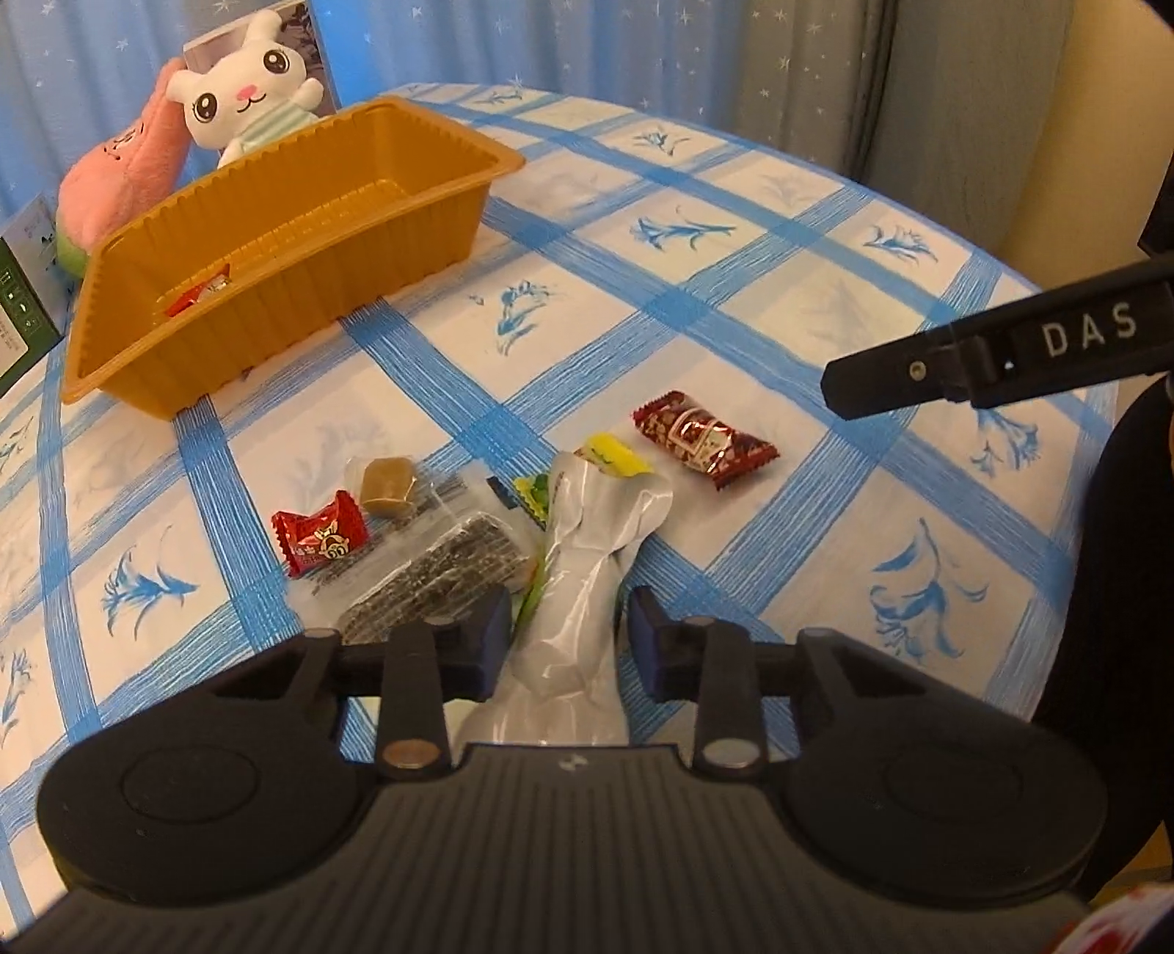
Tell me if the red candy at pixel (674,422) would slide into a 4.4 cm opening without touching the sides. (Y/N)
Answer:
Y.
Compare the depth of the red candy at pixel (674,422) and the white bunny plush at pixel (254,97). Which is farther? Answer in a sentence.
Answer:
Between the red candy at pixel (674,422) and the white bunny plush at pixel (254,97), the one lying at greater depth is the white bunny plush.
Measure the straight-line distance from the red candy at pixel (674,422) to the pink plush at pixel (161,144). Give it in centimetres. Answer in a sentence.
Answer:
A straight line from the red candy at pixel (674,422) to the pink plush at pixel (161,144) would be 57.3 cm long.
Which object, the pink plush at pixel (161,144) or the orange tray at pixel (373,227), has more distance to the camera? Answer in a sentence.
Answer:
Looking at the pink plush at pixel (161,144) and the orange tray at pixel (373,227), the one further back is the pink plush.
